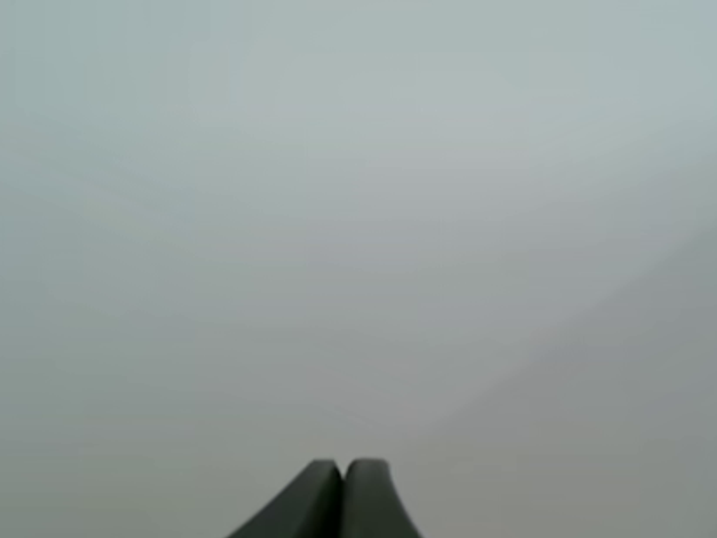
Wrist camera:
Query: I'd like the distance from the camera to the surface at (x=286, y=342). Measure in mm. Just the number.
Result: 470
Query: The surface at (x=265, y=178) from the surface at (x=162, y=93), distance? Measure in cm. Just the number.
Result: 8.7
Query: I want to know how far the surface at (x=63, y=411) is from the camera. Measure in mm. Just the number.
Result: 473
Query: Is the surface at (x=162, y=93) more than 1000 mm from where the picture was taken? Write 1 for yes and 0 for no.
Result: 0
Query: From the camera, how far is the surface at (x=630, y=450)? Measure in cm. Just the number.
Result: 46.7
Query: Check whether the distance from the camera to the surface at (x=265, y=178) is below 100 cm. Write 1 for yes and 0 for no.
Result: 1
